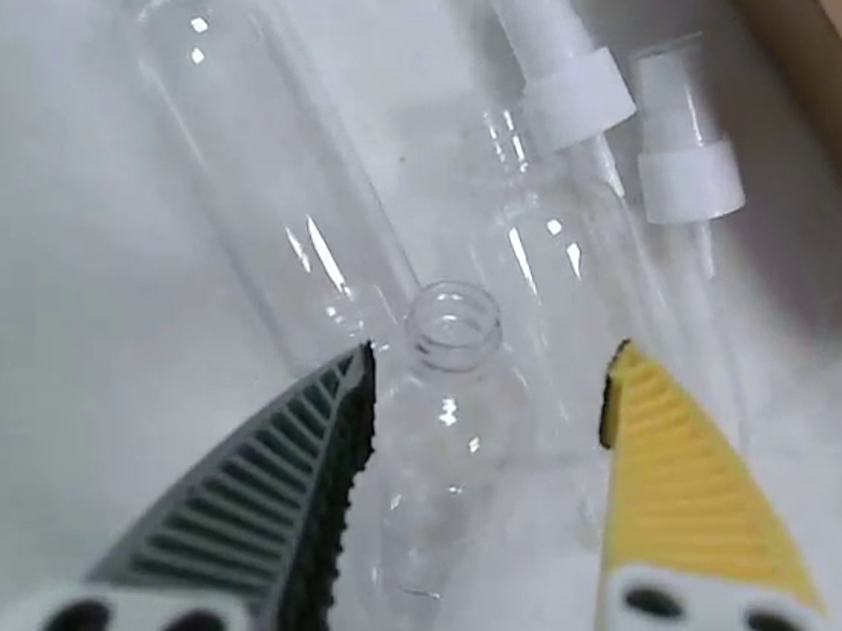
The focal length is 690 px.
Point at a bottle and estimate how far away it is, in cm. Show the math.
Pixel: (293, 208)
Edges: (186, 154), (319, 89)
Size in the image = √((319 − 186)² + (154 − 89)²) = 148 px
Real size ≈ 4.3 cm
Distance from the camera = focal length × real size ÷ size in the image = 690 × 4.3 ÷ 148 = 20.0 cm
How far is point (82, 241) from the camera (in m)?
0.203
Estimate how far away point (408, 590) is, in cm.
22.5
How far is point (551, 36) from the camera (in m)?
0.169
